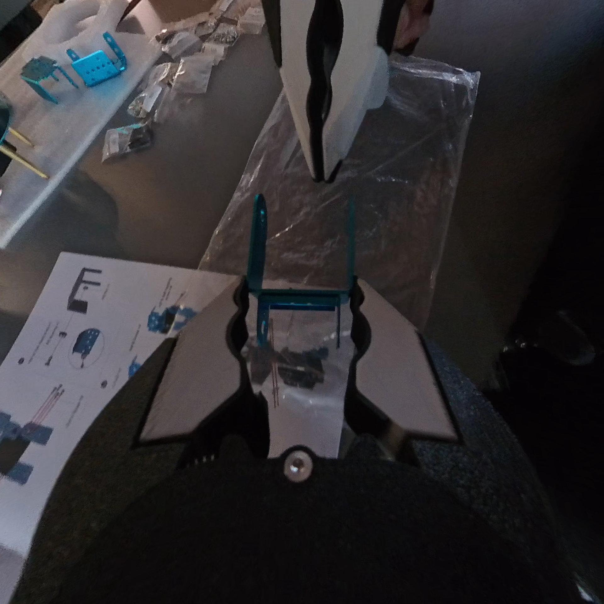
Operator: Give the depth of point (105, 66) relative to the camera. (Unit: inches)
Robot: Close to 11.8 inches.
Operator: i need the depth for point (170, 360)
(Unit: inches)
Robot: 3.2 inches or so.
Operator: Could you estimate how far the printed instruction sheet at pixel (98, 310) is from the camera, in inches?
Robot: I'd say 8.5 inches.
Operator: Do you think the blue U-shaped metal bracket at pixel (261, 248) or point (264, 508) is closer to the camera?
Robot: point (264, 508)
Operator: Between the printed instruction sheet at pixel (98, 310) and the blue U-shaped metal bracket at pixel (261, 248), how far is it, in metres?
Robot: I get 0.165 metres.
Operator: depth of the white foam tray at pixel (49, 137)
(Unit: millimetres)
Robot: The camera is 301 millimetres from the white foam tray at pixel (49, 137).
